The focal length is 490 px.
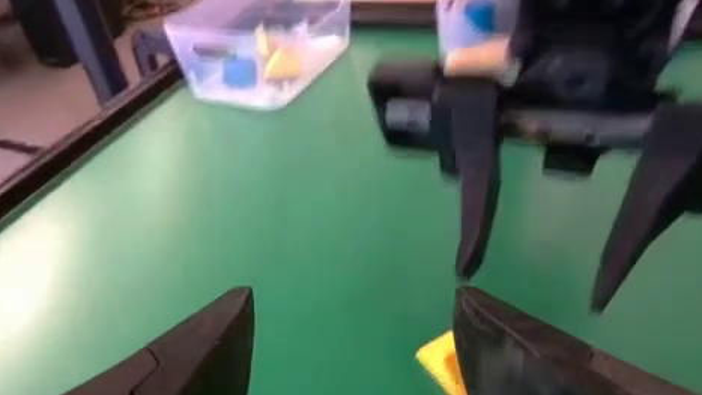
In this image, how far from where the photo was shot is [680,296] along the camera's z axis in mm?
282

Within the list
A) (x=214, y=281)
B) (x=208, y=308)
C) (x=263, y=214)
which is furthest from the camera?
(x=263, y=214)

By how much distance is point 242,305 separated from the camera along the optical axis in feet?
0.297

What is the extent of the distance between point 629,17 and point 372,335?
7.58 inches

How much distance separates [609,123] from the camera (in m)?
0.204

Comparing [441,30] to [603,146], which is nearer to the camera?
[603,146]

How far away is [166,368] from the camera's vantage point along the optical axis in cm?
6.4

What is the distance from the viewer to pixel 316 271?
0.322 meters

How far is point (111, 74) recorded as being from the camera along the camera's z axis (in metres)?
1.963

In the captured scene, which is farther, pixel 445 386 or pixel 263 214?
pixel 263 214

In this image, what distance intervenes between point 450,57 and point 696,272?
0.904 feet

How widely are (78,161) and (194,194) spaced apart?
0.157 meters

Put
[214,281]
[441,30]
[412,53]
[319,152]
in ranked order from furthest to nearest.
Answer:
[412,53] > [441,30] > [319,152] > [214,281]

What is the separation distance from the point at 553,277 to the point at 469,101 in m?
0.147

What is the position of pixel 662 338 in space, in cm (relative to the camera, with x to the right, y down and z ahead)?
(16.3, 7.4, 26.2)

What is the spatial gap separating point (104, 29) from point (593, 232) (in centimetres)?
204.3

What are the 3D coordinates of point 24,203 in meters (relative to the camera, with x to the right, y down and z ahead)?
(-0.296, 0.005, 0.418)

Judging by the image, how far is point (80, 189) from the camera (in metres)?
0.426

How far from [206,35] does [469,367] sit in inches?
17.86

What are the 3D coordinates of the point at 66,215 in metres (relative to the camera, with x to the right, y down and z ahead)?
(-0.244, 0.015, 0.399)

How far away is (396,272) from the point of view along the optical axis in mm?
315

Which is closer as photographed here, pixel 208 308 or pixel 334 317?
pixel 208 308

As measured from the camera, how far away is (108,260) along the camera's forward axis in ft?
1.145
